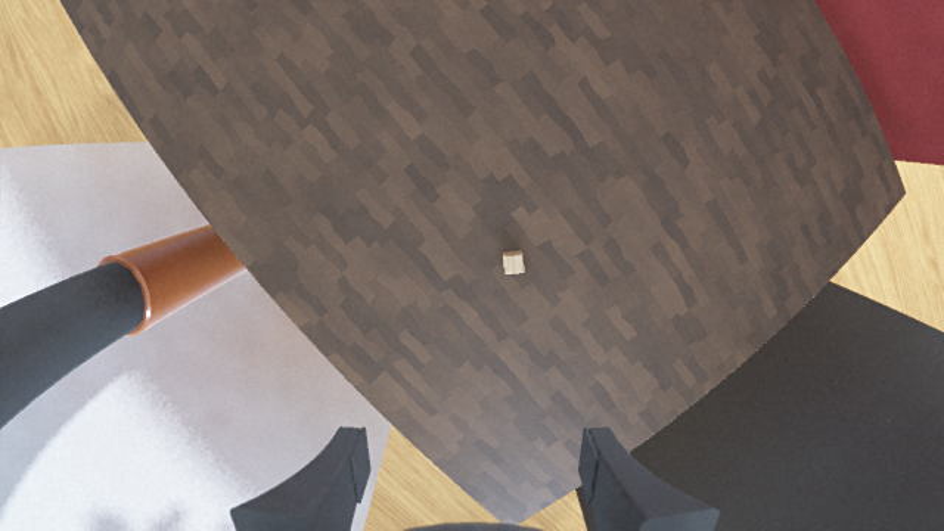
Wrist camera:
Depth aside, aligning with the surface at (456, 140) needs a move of 0.016 metres left and 0.093 metres up.
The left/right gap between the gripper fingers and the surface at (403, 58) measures 0.061 metres left.
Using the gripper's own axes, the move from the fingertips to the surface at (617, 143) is 0.125 metres right, 0.093 metres up and 0.297 metres forward.
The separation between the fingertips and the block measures 0.282 metres.
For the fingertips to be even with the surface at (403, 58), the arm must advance 0.295 metres.
